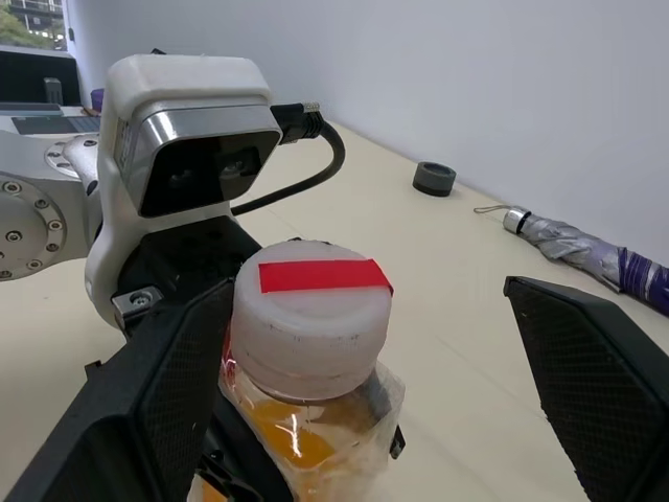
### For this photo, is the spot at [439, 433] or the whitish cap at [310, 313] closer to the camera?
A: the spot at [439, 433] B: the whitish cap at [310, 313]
B

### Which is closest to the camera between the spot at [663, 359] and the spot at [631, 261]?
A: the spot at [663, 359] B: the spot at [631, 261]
A

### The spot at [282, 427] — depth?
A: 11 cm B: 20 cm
A

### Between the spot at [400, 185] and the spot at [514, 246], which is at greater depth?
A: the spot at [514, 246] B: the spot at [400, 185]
B

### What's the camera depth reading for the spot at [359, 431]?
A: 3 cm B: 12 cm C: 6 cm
B

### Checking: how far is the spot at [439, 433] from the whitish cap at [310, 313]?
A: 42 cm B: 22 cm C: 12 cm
B

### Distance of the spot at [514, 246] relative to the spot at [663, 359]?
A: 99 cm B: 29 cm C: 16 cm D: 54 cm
D

